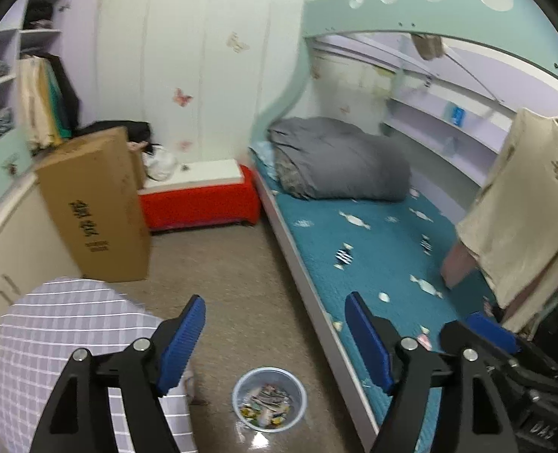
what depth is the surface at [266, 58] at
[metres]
About 1.261 metres.
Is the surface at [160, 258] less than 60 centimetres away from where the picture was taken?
no
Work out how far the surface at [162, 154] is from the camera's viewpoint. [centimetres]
133.3 centimetres.
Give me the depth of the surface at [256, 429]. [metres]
0.523 metres from the camera.
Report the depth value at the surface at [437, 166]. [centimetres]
139.1 centimetres or so.
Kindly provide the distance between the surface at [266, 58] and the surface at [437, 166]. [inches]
They're about 56.2 inches apart.
